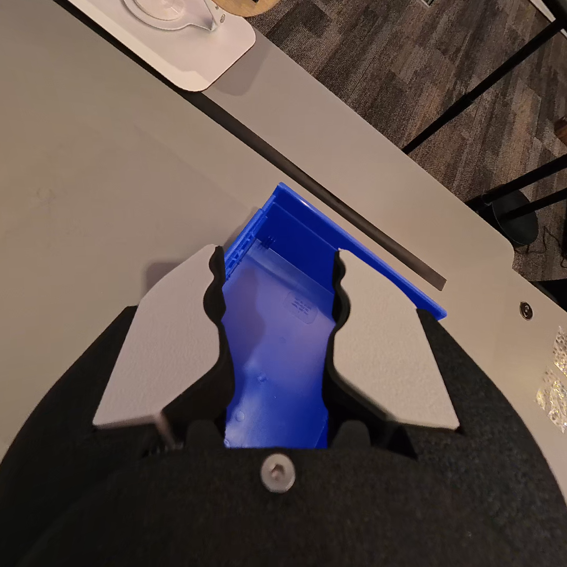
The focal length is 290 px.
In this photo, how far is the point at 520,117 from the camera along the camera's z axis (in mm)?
2010

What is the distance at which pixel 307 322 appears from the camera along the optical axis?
347 mm

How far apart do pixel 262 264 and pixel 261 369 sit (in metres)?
0.119

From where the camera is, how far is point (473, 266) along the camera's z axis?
47.3 centimetres

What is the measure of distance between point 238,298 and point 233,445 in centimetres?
14.8

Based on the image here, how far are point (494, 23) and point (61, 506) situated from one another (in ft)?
11.263

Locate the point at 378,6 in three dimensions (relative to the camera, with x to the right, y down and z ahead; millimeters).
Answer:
(589, -1712, 1720)

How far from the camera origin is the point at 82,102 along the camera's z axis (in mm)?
305

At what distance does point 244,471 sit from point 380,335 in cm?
5.0

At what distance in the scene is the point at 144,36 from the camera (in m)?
0.342

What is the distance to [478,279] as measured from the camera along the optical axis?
0.471 m

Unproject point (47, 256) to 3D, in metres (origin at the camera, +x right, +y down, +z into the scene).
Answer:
(-0.222, -0.026, 0.268)

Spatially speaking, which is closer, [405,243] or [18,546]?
[18,546]

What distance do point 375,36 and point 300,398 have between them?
212.9 cm

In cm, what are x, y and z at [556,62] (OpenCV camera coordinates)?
(234.9, -189.8, 242.4)

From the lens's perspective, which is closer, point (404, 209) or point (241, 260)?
point (241, 260)

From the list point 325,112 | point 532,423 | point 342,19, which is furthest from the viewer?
point 342,19

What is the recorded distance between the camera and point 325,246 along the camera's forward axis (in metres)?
0.294

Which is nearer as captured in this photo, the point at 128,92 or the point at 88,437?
the point at 88,437

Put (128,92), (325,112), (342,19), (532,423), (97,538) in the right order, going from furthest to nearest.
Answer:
(342,19) → (532,423) → (325,112) → (128,92) → (97,538)

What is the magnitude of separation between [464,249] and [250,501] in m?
0.531

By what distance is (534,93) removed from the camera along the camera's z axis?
85.01 inches

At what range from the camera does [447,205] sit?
1.578 feet
